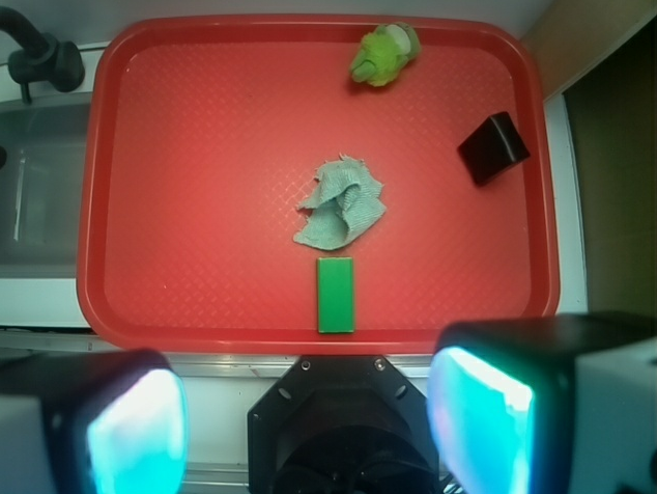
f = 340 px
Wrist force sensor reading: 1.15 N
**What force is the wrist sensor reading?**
The wrist force sensor reads 1.15 N.

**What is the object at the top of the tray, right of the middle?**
A small green plush toy

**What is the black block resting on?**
The black block is resting on the red tray.

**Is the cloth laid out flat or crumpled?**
Crumpled

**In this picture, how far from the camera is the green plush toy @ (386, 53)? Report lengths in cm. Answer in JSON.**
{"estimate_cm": 28.5}

